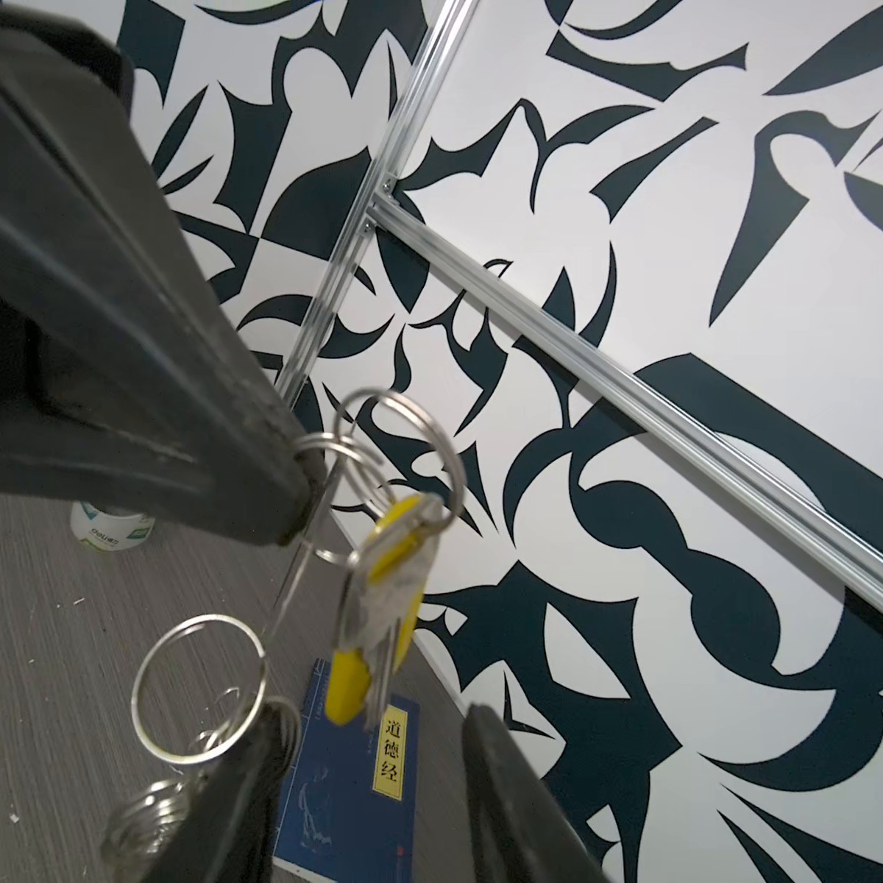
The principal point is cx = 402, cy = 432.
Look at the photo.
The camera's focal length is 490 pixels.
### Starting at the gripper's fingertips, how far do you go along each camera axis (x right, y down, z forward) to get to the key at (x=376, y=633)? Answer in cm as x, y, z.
(0.1, -2.1, -1.1)

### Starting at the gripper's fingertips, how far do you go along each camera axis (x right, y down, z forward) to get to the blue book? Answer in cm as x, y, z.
(-2.7, 25.1, 37.1)

